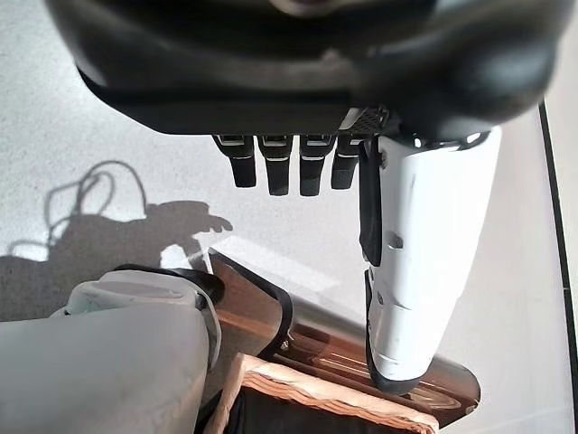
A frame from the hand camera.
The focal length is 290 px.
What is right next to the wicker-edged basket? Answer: a shiny brown object
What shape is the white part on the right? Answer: long and slightly tapered
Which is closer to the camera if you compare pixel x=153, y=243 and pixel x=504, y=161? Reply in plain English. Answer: Pixel x=153, y=243 sits closer.
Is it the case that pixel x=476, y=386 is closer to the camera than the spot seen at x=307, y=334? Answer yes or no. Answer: no
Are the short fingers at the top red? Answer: No, the short fingers are black.
